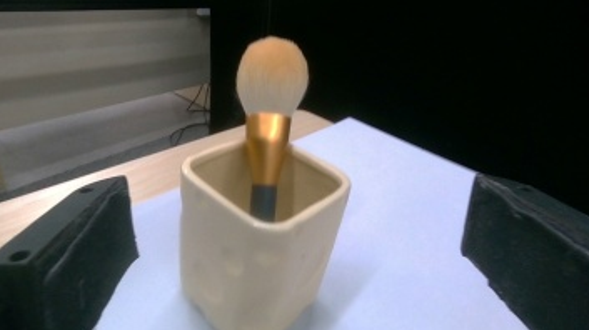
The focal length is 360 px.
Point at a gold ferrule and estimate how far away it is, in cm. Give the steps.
Location: (266, 125)
Edge pixels: (267, 114), (267, 184)
Size in the image = 184 − 114 = 70 px
Physical size ≈ 4.4 cm
Depth = focal length × physical size / size in the image = 360 × 4.4 / 70 = 22.6 cm
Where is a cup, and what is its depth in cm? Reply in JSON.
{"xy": [254, 262], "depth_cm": 18.5}
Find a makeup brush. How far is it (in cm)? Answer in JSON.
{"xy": [271, 77], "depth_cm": 22.3}
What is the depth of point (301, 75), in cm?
22.7
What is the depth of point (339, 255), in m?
0.317
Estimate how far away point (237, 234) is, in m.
0.182
